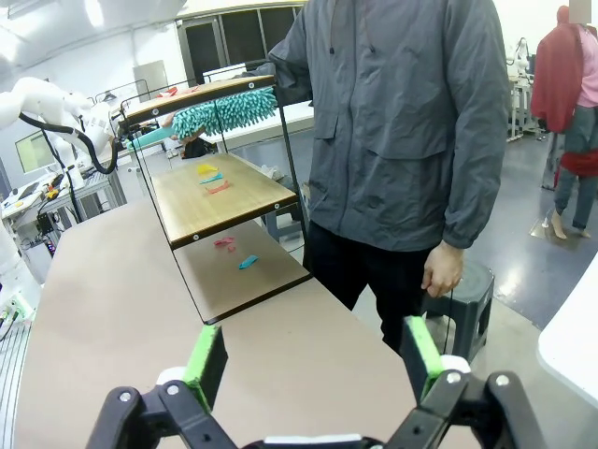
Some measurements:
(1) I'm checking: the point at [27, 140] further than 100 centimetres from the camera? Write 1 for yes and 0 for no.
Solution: 1
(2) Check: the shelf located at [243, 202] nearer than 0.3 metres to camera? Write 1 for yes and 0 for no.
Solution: 0
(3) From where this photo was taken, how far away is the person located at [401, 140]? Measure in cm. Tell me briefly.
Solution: The person located at [401, 140] lies at roughly 54.8 centimetres from the camera.
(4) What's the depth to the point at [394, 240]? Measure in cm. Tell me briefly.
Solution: From where the picture was taken, the point at [394, 240] is about 65.5 centimetres away.
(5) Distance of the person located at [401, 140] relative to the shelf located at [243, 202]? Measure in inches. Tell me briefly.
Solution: The shelf located at [243, 202] and the person located at [401, 140] are 11.3 inches apart.
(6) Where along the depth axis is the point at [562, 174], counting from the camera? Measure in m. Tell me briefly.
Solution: The estimated depth of the point at [562, 174] from the camera is 1.597 metres.
